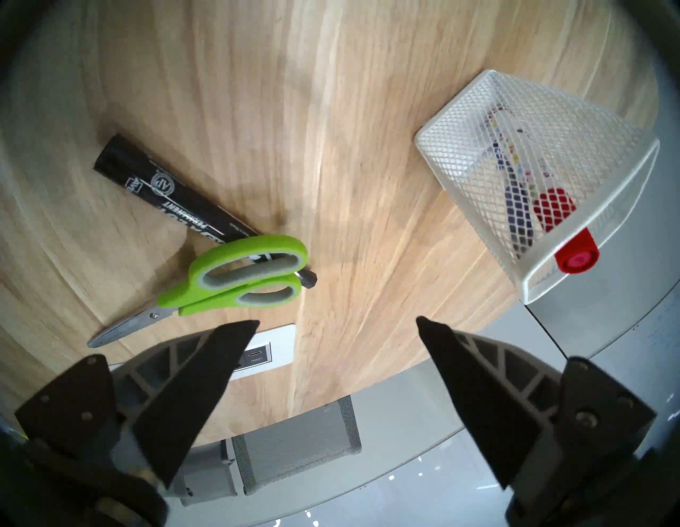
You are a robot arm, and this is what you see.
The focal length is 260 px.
The scissors near [228, 280] and the spot at [430, 59] sit about 17.5 centimetres from each other.
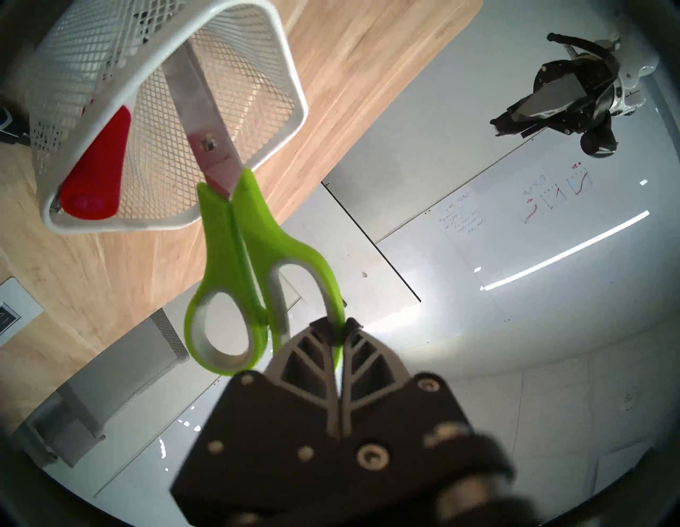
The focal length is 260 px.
The scissors near [235, 264] and the spot at [534, 370] sit about 301.5 centimetres from each other.
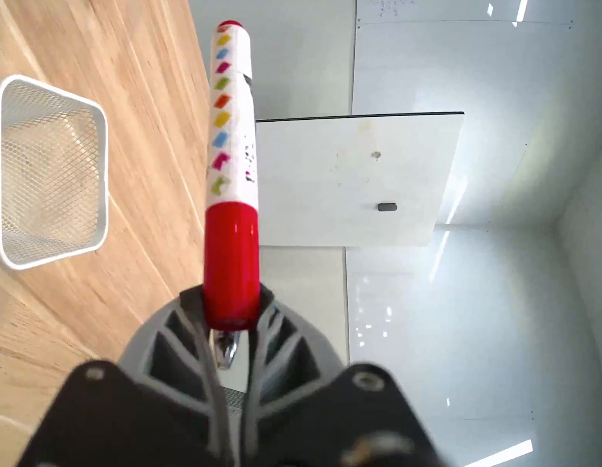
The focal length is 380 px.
The spot at [290, 161] and the marker near [229, 155] sit about 230.9 centimetres from each other.
